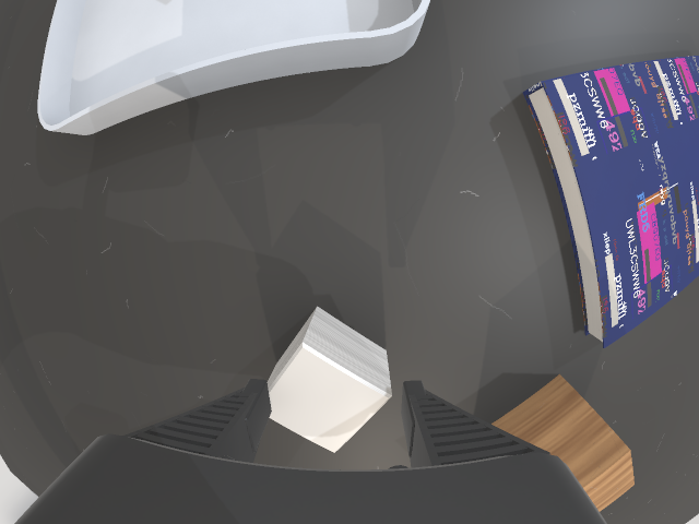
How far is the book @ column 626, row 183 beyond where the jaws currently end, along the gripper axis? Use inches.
0.7 in
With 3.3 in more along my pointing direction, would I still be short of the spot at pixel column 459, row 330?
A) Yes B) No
B)
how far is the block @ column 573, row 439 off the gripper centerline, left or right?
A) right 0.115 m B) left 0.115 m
A)
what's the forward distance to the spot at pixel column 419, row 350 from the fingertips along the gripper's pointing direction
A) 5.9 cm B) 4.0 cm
B)
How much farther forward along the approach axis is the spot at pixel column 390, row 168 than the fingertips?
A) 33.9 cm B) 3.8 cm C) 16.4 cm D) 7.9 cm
B)
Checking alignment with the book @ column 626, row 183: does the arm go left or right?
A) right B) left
A)
